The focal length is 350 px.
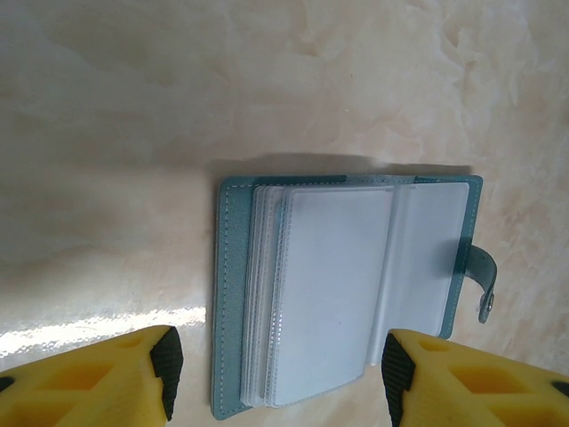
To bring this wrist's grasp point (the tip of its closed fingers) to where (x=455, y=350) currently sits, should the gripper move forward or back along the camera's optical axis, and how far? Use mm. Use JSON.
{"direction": "back", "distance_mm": 19}

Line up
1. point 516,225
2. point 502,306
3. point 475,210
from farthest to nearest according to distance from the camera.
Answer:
point 502,306, point 516,225, point 475,210

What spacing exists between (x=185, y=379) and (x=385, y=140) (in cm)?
13.6

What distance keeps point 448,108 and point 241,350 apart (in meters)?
0.156

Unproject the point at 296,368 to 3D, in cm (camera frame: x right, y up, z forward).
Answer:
(0.8, -6.5, 14.9)

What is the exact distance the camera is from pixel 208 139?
4.78 inches

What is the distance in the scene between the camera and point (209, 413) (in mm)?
151

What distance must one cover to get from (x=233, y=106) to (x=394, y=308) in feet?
0.417

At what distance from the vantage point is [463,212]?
0.636 feet

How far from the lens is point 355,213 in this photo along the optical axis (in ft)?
0.473

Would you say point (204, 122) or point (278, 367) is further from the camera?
point (278, 367)

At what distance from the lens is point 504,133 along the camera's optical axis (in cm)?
21.1

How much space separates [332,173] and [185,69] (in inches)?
2.85

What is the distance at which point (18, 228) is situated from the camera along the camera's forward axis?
0.327 feet

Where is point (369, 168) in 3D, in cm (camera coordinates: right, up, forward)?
(4.2, 2.2, 16.3)

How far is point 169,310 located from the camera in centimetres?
13.0

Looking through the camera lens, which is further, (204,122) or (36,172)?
(204,122)

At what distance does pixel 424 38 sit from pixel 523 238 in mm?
181

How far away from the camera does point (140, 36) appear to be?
10.3 cm

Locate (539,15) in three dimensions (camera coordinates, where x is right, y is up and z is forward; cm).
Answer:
(15.0, 11.6, 20.0)

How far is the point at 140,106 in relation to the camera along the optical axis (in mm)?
108

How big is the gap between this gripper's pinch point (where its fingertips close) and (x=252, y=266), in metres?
0.041

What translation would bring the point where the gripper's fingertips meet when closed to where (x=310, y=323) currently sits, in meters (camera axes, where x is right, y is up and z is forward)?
(0.013, -0.011, 0.053)

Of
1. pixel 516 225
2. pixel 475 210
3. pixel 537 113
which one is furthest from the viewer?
pixel 516 225

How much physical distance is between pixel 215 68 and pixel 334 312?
10.9 cm

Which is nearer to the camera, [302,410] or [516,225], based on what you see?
[302,410]

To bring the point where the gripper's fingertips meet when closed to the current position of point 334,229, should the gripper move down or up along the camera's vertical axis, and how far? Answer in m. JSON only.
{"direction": "up", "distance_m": 0.029}
